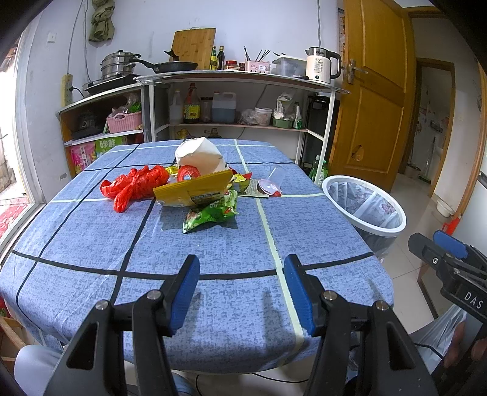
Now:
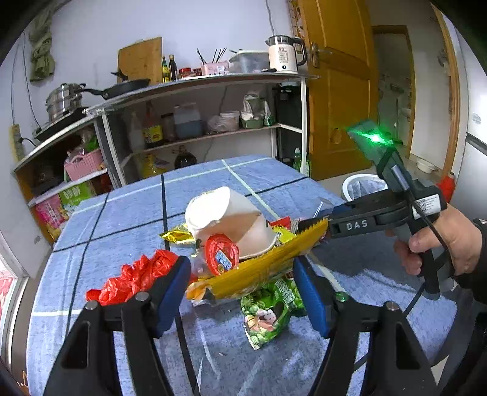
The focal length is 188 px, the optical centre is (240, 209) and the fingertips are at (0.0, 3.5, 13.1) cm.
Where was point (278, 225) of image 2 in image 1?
[241, 174]
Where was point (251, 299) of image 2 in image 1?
[197, 205]
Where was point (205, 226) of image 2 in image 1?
[183, 156]
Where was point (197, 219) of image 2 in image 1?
[180, 152]
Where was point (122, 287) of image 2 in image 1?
[126, 179]
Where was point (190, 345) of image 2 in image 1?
[148, 222]
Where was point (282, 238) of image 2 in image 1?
[237, 179]
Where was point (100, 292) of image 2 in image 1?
[111, 183]
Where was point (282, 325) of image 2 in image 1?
[204, 218]
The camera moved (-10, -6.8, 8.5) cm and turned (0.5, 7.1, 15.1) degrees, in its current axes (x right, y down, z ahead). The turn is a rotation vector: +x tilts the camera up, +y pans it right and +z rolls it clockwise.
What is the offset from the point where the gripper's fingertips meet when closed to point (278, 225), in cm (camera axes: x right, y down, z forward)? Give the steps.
Match in image 1: (241, 174)
Lens distortion: small
Corrected for the turn = (241, 174) rotated by (-0.5, -7.1, -15.1) degrees = (209, 179)
Disparity in x = 209 − 278 = -69 px
Pixels from centre = 209 − 240 = -31 px
Depth = (focal length × move right − pixels from centre × move ahead) / disparity = (188 × (-10) − (-31) × 8.5) / (-69) = (-1880 − (-263.5)) / (-69) = -1616.5 / (-69) = 23.4 cm
Right of the camera = (x − centre x) × depth / focal length = (278 − 240) × 23.4 / 188 = 4.7 cm
Down from the camera = (y − centre y) × depth / focal length = (225 − 209) × 23.4 / 188 = 2.0 cm
Offset = (right, down, depth) − fingertips = (4.7, 2.0, 23.4) − (0.0, 3.5, 13.1) = (4.7, -1.5, 10.3) cm
Between the fingers? no
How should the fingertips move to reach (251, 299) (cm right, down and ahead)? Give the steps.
Match in image 1: (197, 205)
Lens distortion: small
Corrected for the turn = (197, 205) rotated by (-0.5, -7.1, -15.1) degrees = (173, 221)
Disparity in x = 173 − 251 = -78 px
Pixels from centre = 173 − 240 = -67 px
Depth = (focal length × move right − pixels from centre × move ahead) / disparity = (188 × (-10) − (-67) × 8.5) / (-78) = (-1880 − (-569.5)) / (-78) = -1310.5 / (-78) = 16.8 cm
Right of the camera ≈ 1.1 cm
Down from the camera ≈ 8.8 cm
Offset = (right, down, depth) − fingertips = (1.1, 8.8, 16.8) − (0.0, 3.5, 13.1) = (1.1, 5.3, 3.7) cm
Between the fingers? no
